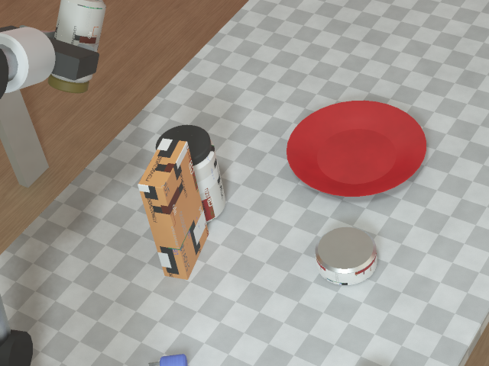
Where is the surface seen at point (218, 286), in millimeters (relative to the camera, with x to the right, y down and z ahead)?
(-36, 146, 1409)

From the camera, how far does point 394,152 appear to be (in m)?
1.55

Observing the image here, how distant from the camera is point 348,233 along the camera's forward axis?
4.594ft

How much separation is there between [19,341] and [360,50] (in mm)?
830

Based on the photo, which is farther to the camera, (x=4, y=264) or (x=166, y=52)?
(x=166, y=52)

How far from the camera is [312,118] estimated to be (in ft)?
5.25

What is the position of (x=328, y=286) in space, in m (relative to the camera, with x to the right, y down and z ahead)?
(0.116, 0.144, 1.384)

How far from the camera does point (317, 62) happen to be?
1731mm

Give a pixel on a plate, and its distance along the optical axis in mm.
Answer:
[356,148], 1563 mm

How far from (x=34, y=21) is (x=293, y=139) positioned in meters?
2.14

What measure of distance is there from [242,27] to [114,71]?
1460 millimetres

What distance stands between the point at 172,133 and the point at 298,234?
0.24m

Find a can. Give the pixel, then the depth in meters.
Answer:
(346,255), 1.372 meters

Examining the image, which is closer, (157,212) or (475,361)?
(157,212)

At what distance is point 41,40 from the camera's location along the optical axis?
1203 millimetres

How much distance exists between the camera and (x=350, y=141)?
157.6cm

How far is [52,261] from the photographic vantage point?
148.4 centimetres

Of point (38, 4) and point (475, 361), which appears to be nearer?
point (475, 361)

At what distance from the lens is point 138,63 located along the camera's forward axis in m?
3.24
